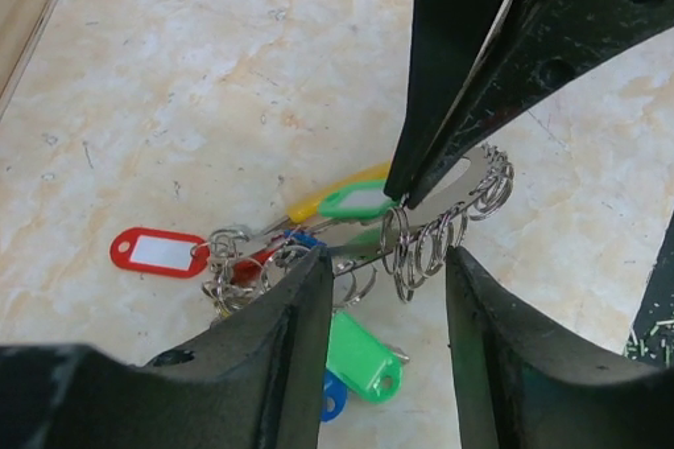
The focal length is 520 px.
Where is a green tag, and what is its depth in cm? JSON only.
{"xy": [360, 361], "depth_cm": 21.2}
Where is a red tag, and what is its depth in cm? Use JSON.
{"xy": [149, 251], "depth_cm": 24.8}
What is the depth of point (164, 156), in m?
0.278
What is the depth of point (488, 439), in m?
0.080
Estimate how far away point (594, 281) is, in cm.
25.1
